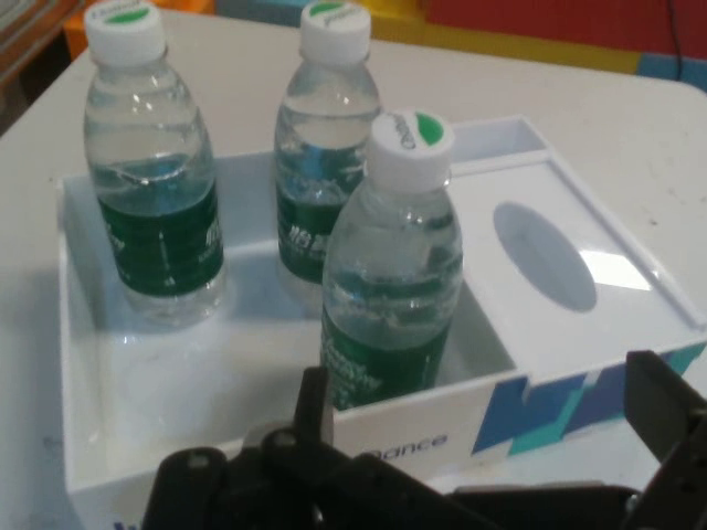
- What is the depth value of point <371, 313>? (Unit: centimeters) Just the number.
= 27.3
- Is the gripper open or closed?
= The gripper is open, with its two black fingers spread apart.
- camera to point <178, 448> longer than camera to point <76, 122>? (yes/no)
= No
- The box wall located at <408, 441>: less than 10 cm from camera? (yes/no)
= No
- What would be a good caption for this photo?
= Three green-labelled water bottles in a white tray on a table.
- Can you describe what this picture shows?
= Black gripper fingers are in front of a white box-like tray on a pale table, with clear bottles with white caps standing in the tray beside a raised section with an oval opening.
